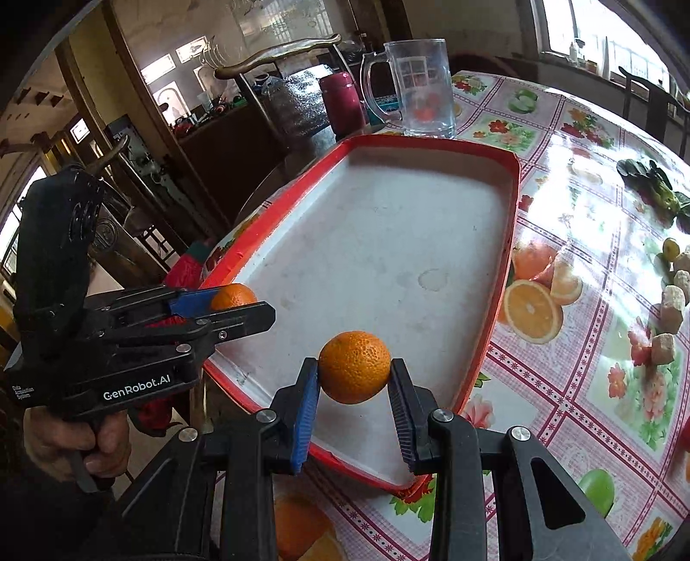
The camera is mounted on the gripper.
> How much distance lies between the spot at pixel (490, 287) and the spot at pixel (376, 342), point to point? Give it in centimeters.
9.8cm
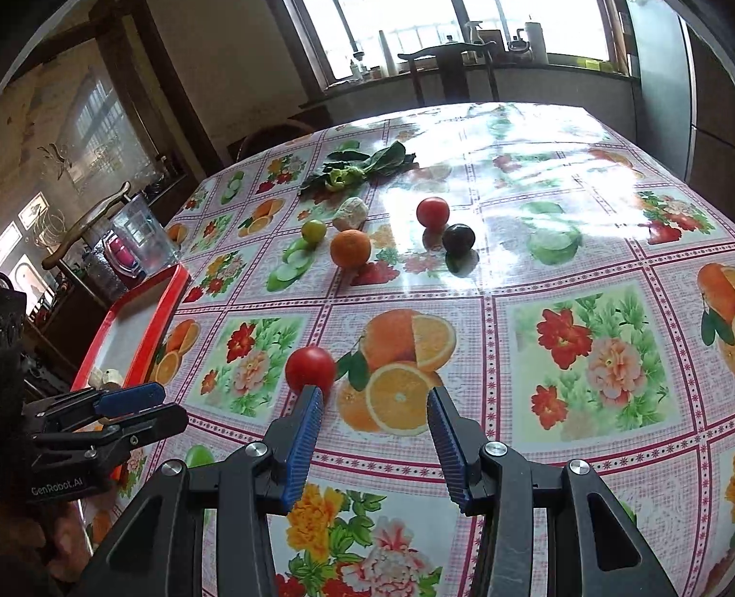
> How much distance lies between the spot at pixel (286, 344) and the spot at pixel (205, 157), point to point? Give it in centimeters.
195.8cm
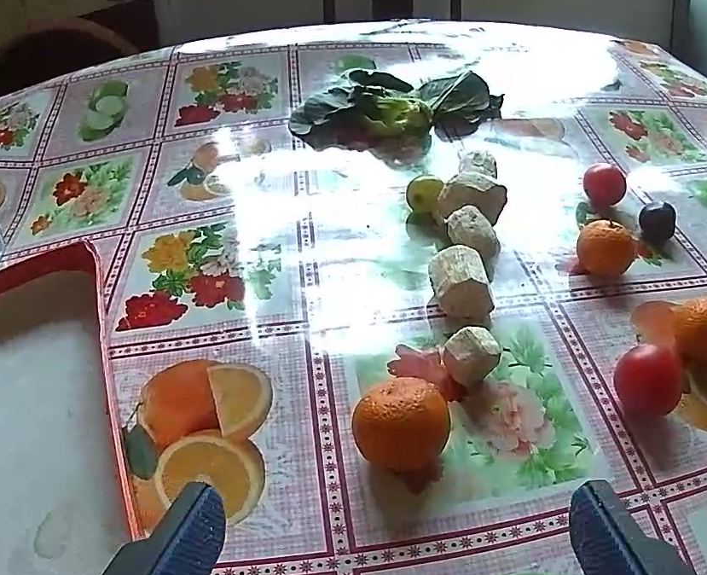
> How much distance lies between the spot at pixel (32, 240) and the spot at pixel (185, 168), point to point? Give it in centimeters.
13.6cm
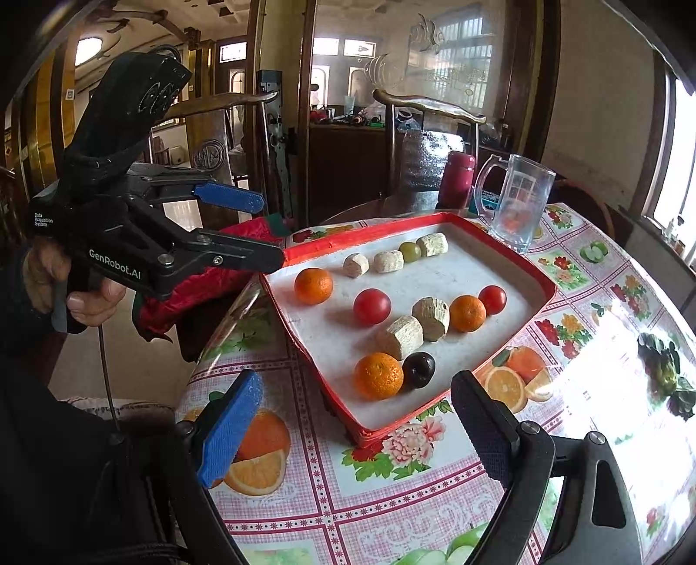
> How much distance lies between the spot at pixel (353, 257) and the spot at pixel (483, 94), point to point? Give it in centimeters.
171.8cm
